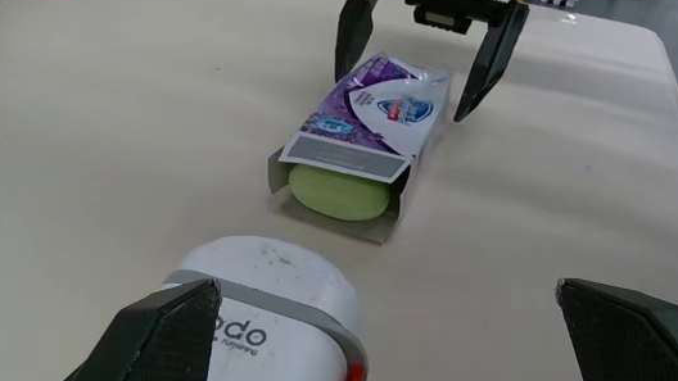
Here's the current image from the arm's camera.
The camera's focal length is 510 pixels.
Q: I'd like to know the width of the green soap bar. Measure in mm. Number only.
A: 23
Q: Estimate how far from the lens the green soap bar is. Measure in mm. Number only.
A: 248
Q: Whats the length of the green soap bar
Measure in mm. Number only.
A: 50
